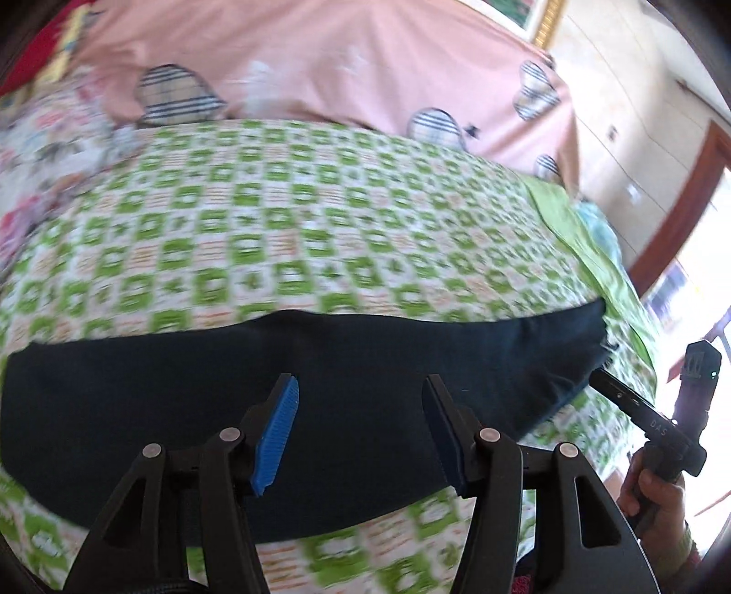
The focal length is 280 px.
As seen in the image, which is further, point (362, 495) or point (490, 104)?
point (490, 104)

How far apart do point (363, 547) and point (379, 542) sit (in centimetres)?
1.2

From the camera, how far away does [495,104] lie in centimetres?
51.2

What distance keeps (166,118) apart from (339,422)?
55.1 centimetres

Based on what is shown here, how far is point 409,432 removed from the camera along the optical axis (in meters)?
0.20

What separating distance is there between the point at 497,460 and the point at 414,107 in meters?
0.62

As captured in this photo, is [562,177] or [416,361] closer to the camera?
[416,361]

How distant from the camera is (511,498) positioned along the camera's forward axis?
48 mm

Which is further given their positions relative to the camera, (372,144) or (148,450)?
(372,144)

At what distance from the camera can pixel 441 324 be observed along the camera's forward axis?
26.1 cm

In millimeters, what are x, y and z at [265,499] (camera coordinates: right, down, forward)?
(-59, 120, 139)

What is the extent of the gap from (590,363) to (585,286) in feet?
0.82

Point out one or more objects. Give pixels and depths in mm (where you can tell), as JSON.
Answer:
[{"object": "green-and-white checked bedspread", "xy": [292, 215], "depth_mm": 324}, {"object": "pink sheet", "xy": [320, 58]}]

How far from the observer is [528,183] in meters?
0.61

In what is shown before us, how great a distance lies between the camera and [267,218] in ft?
1.01

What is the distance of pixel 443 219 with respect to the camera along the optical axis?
443mm

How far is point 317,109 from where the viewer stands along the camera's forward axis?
0.42 metres

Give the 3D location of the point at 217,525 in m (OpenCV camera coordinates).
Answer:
(-0.031, 0.048, 0.042)
